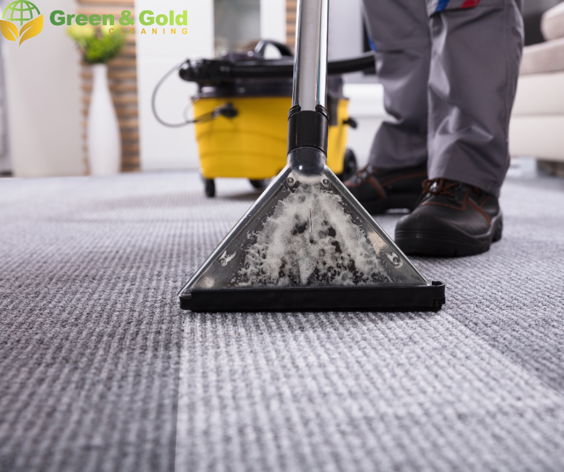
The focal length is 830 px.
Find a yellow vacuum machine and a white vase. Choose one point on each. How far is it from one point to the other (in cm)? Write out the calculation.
Yellow vacuum machine: at (260, 114), depth: about 224.7 cm
White vase: at (102, 126), depth: about 402.9 cm
Gap in the image plane: about 83.5 cm
Depth gap = 402.9 - 224.7 = 178.2 cm
Straight-line distance = sqrt(gap in the image plane^2 + depth gap^2) = sqrt(83.5^2 + 178.2^2) = 196.8 cm
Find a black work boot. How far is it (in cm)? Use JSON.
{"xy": [450, 221], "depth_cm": 132.8}
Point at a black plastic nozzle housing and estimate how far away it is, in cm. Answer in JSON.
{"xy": [308, 128], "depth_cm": 103.4}
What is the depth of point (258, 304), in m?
1.031
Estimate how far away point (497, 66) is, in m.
1.367
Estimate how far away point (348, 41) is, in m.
4.260
